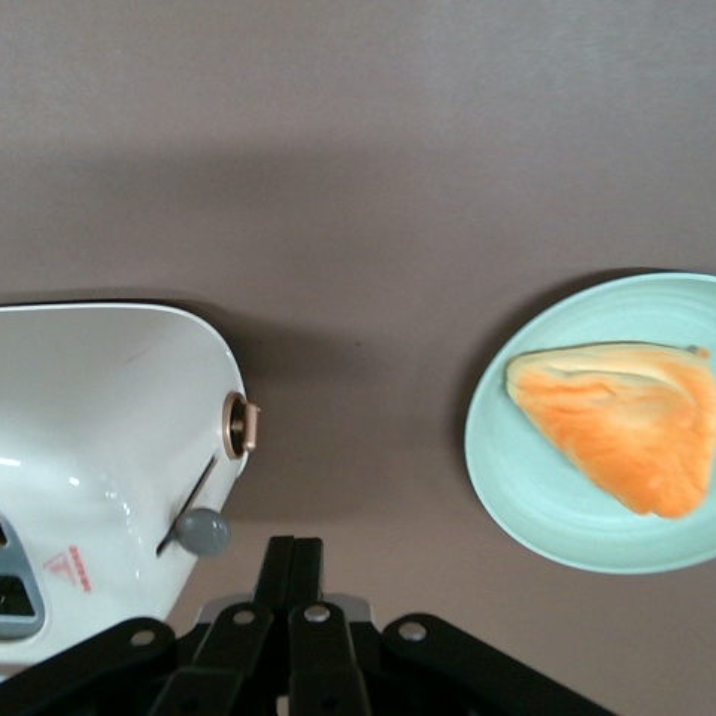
- width of the toaster button at pixel (203, 530): 24 millimeters
- the toaster button at pixel (203, 530) camera range: 250 millimeters
